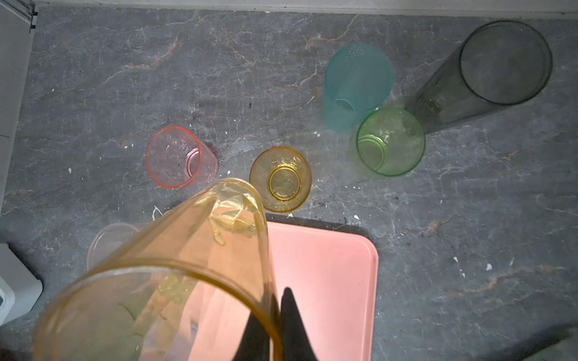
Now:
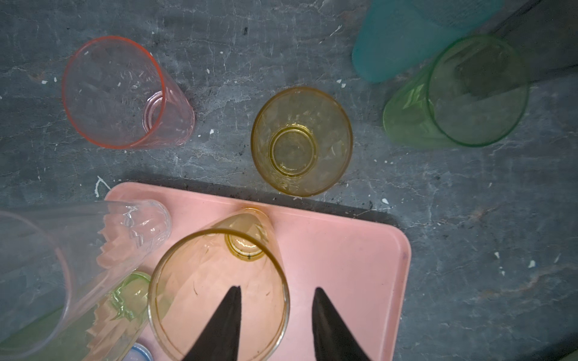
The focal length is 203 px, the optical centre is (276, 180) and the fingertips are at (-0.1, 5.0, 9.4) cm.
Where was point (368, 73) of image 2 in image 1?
[333, 127]
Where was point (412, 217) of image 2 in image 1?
[379, 229]
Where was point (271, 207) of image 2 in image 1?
[271, 224]
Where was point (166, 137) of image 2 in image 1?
[199, 179]
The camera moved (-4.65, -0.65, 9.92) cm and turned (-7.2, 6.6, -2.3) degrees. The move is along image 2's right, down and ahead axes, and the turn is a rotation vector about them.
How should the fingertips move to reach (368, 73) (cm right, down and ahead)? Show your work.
Match in image 1: (333, 127)
Lens distortion: small
Corrected for the turn = (333, 127) rotated by (7.2, -6.6, 2.3) degrees = (313, 102)
Shift in x = 313 − 368 = -55 px
Pixels from centre = 313 − 276 = 37 px
Depth = (focal length × move right − pixels from centre × move ahead) ÷ shift = (203 × (-4.65) − 37 × 9.92) ÷ (-55) = (-943.95 − 367.04) ÷ (-55) = -1310.99 ÷ (-55) = 23.8 cm
Right of the camera ≈ 10.9 cm
Down from the camera ≈ -11.8 cm
Offset = (right, down, depth) − fingertips = (10.9, -11.8, 23.8) − (-0.1, 5.0, 9.4) = (11.0, -16.8, 14.4) cm
If I closed now, would that point be between the fingertips? no
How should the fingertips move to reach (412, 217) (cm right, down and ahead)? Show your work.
Match in image 1: (379, 229)
Lens distortion: small
Corrected for the turn = (379, 229) rotated by (7.2, -6.6, 2.3) degrees = (348, 204)
Shift in x = 348 − 412 = -64 px
Pixels from centre = 348 − 276 = 72 px
Depth = (focal length × move right − pixels from centre × move ahead) ÷ shift = (203 × (-4.65) − 72 × 9.92) ÷ (-64) = (-943.95 − 714.24) ÷ (-64) = -1658.19 ÷ (-64) = 25.9 cm
Right of the camera ≈ 17.4 cm
Down from the camera ≈ 4.4 cm
Offset = (right, down, depth) − fingertips = (17.4, 4.4, 25.9) − (-0.1, 5.0, 9.4) = (17.5, -0.6, 16.5) cm
If I closed now, would that point be between the fingertips? no
